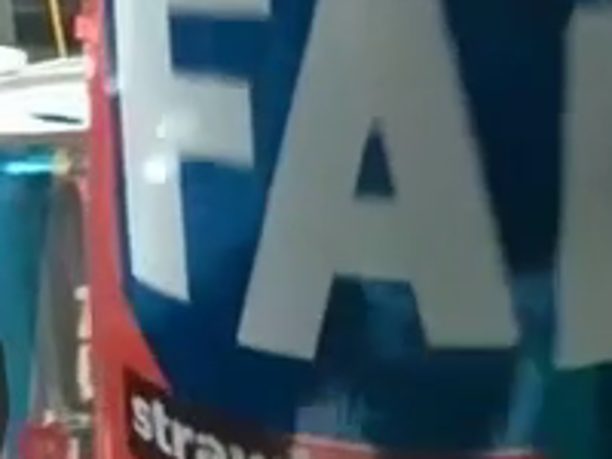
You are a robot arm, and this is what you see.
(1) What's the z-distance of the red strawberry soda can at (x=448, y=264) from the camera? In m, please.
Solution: 0.064 meters.
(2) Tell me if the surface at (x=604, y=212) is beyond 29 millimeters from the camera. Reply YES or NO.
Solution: YES.
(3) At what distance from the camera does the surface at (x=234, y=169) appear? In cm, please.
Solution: Close to 6.6 centimeters.
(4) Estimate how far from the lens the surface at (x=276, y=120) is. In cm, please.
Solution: 6.3 centimeters, roughly.
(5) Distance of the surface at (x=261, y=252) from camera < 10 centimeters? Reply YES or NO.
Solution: YES.
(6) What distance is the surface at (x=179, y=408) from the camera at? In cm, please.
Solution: Roughly 7.5 centimeters.
